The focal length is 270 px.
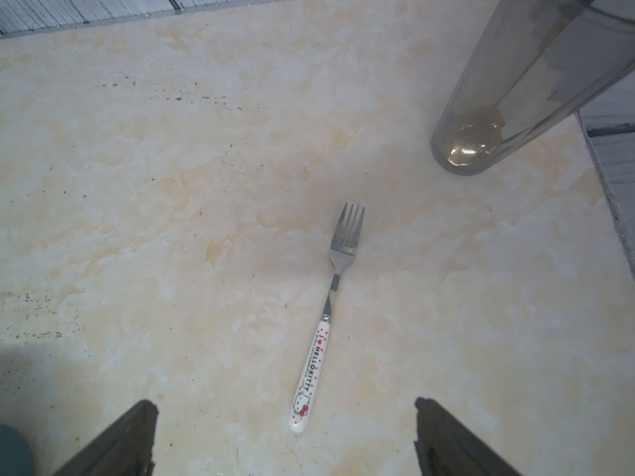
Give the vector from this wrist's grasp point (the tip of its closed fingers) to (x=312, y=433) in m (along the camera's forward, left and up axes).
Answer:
(0.114, -0.005, -0.091)

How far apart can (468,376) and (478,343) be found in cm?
2.6

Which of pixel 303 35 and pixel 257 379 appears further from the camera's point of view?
pixel 303 35

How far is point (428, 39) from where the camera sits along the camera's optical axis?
313 millimetres

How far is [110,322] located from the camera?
0.222 meters

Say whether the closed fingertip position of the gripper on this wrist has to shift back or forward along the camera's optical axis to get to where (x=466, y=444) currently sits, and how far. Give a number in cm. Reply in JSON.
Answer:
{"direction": "back", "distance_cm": 1.9}

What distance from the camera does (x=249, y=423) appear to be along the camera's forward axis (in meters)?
0.207

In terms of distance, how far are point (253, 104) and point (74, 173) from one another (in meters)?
0.202

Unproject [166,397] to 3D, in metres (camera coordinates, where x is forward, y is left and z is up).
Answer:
(0.208, 0.128, -0.126)

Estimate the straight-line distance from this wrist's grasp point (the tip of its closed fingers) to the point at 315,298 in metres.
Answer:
0.142

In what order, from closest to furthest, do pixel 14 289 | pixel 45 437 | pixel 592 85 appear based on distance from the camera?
pixel 592 85 → pixel 45 437 → pixel 14 289

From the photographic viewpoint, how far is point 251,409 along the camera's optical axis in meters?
0.210

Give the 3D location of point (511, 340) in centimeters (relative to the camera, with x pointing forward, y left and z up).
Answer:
(23.4, -15.6, -7.9)

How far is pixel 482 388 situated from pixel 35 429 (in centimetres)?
37.4

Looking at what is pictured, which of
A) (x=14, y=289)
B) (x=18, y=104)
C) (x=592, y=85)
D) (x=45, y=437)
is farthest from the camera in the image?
(x=18, y=104)

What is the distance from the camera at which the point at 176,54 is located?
302 millimetres

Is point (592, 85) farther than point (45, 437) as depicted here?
No

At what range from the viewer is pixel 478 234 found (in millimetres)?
257

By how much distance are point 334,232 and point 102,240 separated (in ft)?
0.743

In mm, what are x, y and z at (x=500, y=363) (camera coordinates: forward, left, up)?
(229, -146, -95)

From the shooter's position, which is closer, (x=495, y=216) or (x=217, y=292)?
(x=217, y=292)

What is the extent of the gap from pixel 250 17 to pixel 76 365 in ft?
1.276

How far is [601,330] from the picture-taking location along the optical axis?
0.240 m

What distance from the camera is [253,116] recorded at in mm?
282

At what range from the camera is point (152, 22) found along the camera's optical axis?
0.314 m

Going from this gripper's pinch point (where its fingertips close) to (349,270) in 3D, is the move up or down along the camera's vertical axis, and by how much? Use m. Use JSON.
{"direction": "up", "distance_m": 0.026}

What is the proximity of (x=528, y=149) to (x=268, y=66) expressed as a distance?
0.898ft
